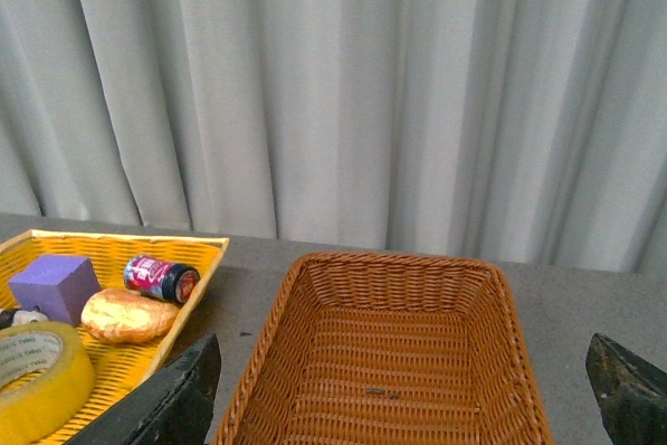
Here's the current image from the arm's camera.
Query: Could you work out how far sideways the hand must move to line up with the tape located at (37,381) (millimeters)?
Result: 286 millimeters to the left.
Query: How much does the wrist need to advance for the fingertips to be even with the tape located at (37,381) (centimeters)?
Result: About 19.4 centimeters.
